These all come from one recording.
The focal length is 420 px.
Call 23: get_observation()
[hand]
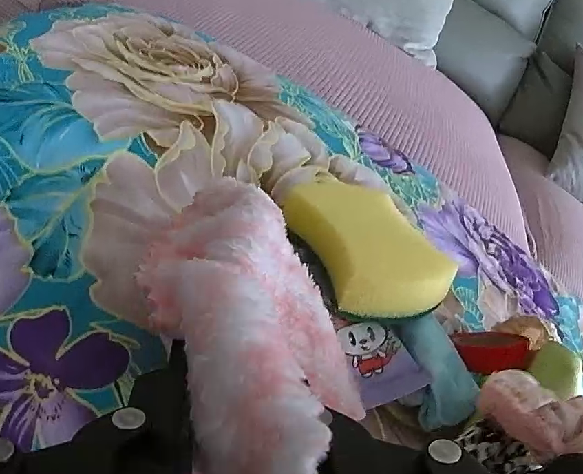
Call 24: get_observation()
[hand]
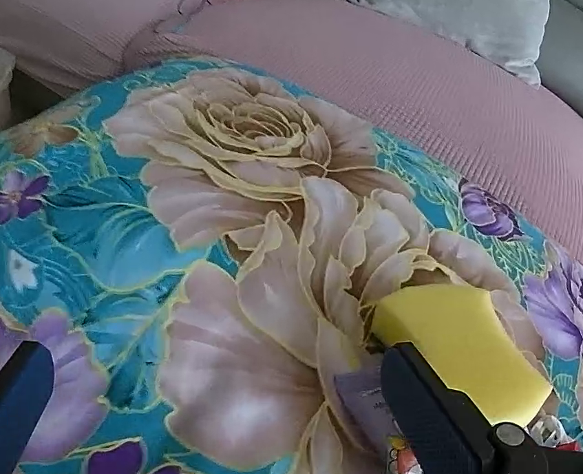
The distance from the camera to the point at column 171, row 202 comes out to 261 millimeters.
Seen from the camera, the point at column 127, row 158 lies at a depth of 283 millimeters.
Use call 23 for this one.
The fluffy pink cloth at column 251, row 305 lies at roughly 101 millimeters from the camera.
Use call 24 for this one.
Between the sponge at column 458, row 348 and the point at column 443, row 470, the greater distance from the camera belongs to the sponge at column 458, row 348.
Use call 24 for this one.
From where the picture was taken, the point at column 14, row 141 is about 272 millimeters away.
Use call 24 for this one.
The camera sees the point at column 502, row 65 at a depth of 655 millimeters.
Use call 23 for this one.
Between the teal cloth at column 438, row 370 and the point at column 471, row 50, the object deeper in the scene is the point at column 471, row 50.
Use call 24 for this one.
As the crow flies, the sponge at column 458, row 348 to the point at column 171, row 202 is 191 millimeters.
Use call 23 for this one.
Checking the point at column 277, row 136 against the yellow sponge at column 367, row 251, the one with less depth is the yellow sponge at column 367, row 251.
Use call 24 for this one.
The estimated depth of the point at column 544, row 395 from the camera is 178 millimeters.
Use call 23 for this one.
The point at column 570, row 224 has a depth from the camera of 629 millimeters.
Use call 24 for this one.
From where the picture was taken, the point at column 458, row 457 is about 76 millimeters away.
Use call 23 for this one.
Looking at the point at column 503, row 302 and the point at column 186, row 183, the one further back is the point at column 503, row 302.
